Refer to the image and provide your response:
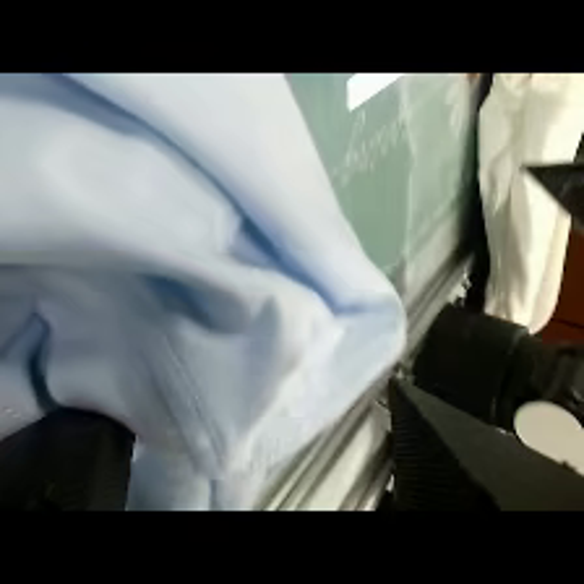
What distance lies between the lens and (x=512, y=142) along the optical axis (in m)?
0.545

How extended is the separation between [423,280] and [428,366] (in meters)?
0.073

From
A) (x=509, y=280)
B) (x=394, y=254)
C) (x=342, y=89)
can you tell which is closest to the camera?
(x=342, y=89)

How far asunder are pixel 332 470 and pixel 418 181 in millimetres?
222

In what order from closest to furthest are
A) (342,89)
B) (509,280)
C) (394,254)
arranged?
(342,89) → (394,254) → (509,280)

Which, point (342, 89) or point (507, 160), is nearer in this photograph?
point (342, 89)

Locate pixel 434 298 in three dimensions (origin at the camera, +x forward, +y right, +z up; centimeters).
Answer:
(55.2, 14.3, 0.3)

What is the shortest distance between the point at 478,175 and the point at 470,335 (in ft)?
0.518

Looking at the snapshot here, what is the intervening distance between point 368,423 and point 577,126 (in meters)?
0.369

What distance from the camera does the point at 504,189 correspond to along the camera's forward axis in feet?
1.862

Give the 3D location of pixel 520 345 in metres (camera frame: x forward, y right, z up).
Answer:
(0.492, 0.195, -0.034)

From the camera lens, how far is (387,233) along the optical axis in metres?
0.438

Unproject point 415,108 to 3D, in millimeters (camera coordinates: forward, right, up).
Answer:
(418, 96, 130)

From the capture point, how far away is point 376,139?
1.262 ft

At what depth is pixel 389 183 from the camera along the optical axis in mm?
418

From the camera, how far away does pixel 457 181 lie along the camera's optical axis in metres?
0.535

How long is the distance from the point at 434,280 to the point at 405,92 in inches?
7.97

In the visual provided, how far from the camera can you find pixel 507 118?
53.7 centimetres

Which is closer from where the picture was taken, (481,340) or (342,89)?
(342,89)

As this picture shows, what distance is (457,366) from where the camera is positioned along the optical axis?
1.679ft

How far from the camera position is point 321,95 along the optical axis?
319 millimetres

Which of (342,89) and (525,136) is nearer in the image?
(342,89)

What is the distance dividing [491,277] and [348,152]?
335 millimetres
